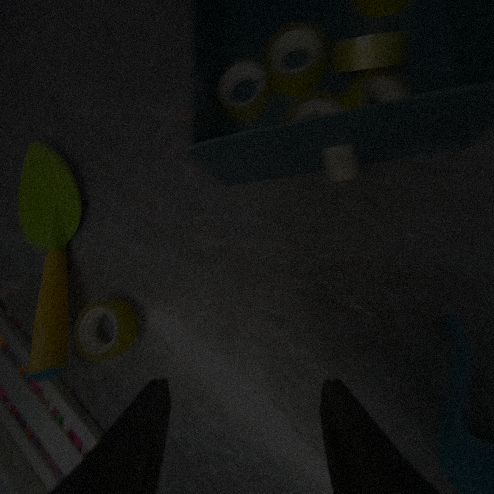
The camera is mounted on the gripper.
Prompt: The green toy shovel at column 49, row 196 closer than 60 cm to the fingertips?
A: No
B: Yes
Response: B

